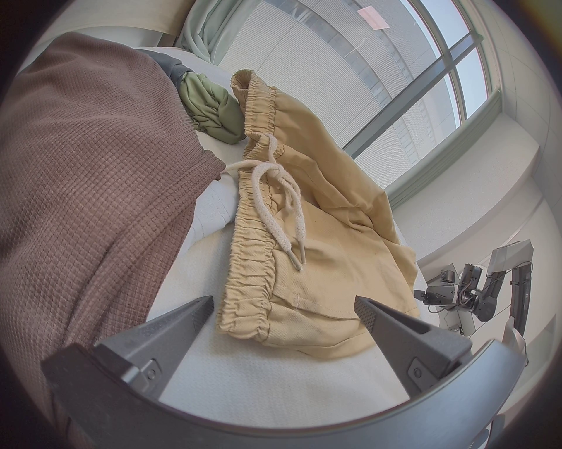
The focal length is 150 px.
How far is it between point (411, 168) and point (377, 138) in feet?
2.20

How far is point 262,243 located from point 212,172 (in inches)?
2.33

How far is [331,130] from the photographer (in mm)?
1185

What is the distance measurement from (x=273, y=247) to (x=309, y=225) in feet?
0.21

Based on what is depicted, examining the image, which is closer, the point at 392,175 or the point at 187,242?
the point at 187,242

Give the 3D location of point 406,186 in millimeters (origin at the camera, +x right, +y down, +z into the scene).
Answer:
(1499, -458, 1453)

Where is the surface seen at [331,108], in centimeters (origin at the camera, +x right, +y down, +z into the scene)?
(41.9, -96.4, 102.8)

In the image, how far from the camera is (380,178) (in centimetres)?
153.3

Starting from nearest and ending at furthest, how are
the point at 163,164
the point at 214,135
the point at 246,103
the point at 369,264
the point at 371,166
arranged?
the point at 163,164
the point at 246,103
the point at 214,135
the point at 369,264
the point at 371,166

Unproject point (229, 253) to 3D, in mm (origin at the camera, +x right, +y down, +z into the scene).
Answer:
(-33, 18, 94)

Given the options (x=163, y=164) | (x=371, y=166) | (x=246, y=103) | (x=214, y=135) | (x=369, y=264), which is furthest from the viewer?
(x=371, y=166)

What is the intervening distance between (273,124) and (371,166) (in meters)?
1.67

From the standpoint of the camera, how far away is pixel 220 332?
62mm

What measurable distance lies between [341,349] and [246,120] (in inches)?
8.67

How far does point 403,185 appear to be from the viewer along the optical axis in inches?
56.97

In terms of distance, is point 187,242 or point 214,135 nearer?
point 187,242

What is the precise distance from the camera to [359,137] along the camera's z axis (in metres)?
1.21

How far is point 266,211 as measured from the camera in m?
0.11

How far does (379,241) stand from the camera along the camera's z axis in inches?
9.56

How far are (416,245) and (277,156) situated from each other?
2168 mm

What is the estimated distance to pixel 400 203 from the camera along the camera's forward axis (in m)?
1.67

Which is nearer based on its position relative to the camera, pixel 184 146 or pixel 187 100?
pixel 184 146

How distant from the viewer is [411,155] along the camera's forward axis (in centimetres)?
129.0
